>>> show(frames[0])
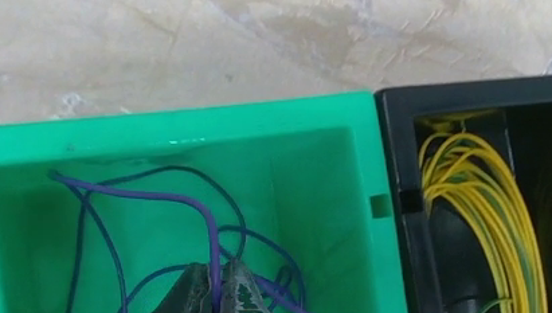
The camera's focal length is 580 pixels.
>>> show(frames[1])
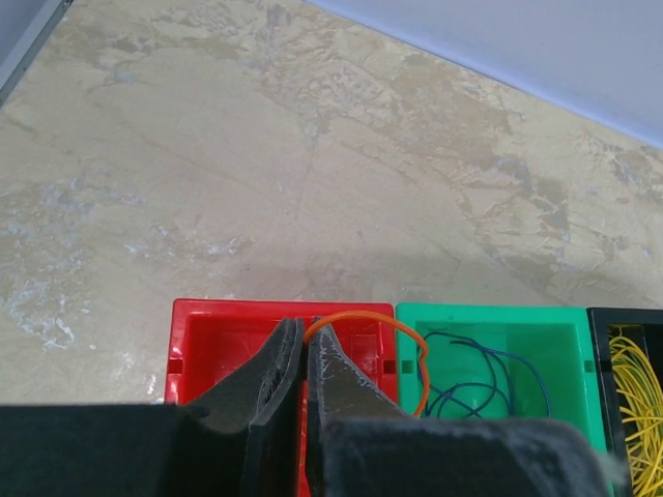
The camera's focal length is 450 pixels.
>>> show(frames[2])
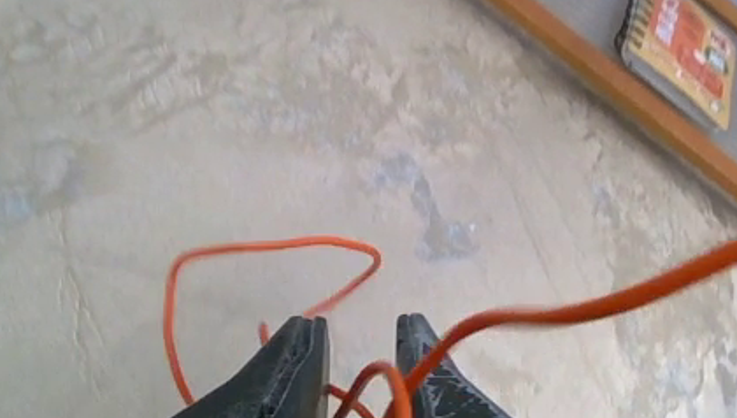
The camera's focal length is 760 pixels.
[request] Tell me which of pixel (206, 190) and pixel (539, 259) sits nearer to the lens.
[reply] Pixel (206, 190)
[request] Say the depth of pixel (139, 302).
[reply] About 0.256m
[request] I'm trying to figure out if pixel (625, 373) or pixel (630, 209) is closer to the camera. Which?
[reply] Pixel (625, 373)
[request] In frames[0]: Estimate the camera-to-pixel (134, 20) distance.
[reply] About 0.236m
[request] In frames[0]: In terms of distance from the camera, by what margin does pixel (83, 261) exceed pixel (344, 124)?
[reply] About 0.043m
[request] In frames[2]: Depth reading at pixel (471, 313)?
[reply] About 0.320m
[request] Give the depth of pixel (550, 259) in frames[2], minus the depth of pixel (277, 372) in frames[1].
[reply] 0.263m
